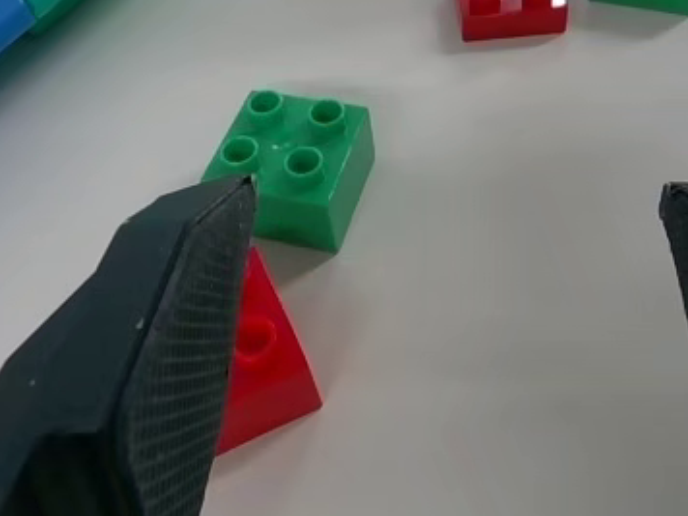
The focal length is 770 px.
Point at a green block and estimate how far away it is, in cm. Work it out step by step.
Position in the image: (310, 153)
Edge pixels: (225, 139), (361, 190)
Size in pixels = sqrt((361 - 225)**2 + (190 - 139)**2) = 145 px
Real size ~ 3.5 cm
Depth = focal length * real size / size in pixels = 770 * 3.5 / 145 = 18.6 cm
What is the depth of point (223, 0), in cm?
25.6
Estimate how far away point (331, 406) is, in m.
0.15
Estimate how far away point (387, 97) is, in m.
0.22
